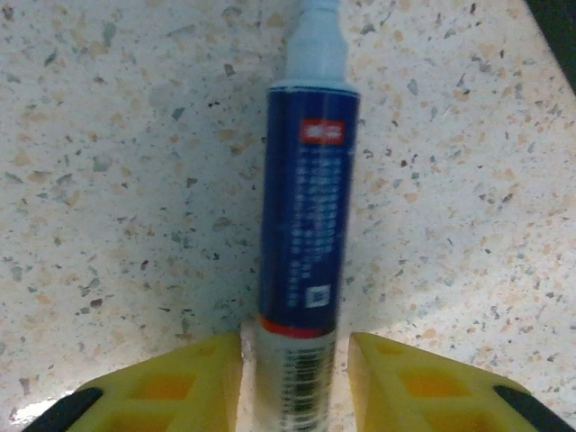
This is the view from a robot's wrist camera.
Along the camera's viewing axis, pixel column 315, row 193 is 69 millimeters out.
Along the camera's viewing axis, the dark blue pen at column 308, row 207 is 69 millimeters out.
Along the camera's viewing axis, pixel column 104, row 38 is 72 millimeters out.
Along the camera's viewing axis, pixel column 86, row 219 is 80 millimeters out.
